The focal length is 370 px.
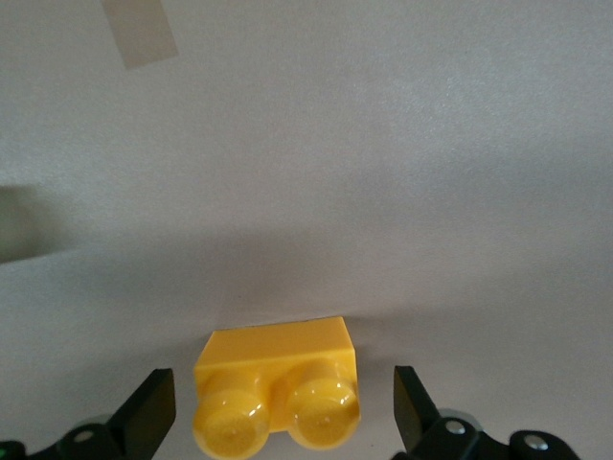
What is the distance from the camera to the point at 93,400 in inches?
6.86

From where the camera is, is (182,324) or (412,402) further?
(182,324)

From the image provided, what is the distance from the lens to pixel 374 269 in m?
0.175

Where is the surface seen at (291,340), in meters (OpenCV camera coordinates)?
(-0.008, 0.045, 0.158)

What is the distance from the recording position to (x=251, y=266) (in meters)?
0.172

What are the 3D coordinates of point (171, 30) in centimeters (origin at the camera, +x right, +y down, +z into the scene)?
(-5.8, -8.6, 15.6)

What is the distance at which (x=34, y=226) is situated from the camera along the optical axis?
163 mm

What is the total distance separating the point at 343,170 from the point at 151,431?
0.417ft

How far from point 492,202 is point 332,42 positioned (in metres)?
0.104

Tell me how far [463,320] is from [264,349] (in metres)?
0.098

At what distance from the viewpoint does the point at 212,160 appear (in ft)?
0.538

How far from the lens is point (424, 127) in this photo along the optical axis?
6.61 inches

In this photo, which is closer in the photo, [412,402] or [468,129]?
[412,402]

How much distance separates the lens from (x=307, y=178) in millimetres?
168

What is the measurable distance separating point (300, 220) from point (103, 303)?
0.320ft

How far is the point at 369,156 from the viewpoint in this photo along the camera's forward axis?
16.8cm
